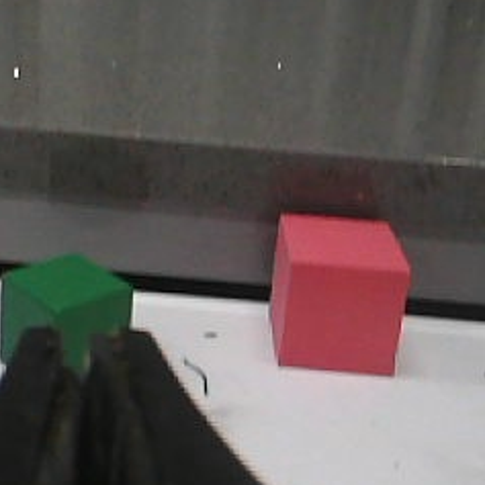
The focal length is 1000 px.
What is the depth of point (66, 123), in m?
0.58
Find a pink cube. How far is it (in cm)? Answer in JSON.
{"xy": [338, 269], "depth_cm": 50.4}
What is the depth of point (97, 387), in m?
0.11
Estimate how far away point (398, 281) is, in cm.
50.3
